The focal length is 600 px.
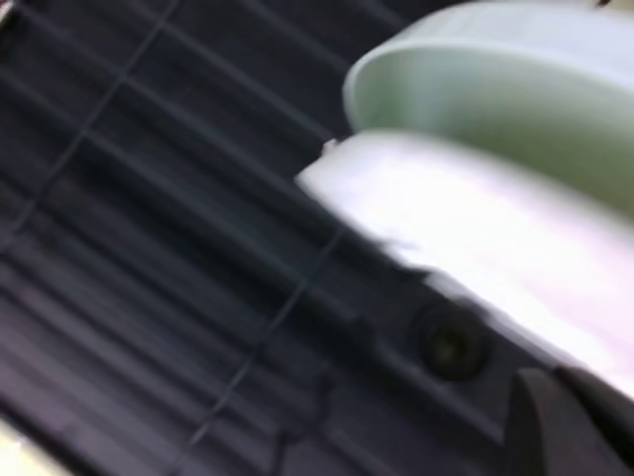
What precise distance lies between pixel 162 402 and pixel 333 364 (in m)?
0.098

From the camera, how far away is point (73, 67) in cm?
34.8

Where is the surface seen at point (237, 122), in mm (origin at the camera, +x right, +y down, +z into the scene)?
(-40, -76, 347)

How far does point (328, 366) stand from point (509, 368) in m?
0.100

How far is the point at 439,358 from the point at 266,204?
13.0 cm

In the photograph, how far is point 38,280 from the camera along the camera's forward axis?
345 mm

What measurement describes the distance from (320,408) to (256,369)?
0.137 ft

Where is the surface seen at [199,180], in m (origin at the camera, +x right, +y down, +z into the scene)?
(-0.061, -0.043, 0.346)

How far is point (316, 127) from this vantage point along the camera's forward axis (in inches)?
13.55

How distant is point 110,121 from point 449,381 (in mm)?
241

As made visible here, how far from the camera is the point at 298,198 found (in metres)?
0.343

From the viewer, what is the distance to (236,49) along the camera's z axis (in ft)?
1.139

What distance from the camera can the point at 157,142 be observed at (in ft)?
1.140

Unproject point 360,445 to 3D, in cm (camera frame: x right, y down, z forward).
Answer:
(3.0, 10.5, 33.5)

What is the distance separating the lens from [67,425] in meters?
0.341

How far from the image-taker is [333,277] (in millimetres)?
340

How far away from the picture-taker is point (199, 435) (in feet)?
1.112

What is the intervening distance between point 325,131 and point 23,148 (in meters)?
0.173
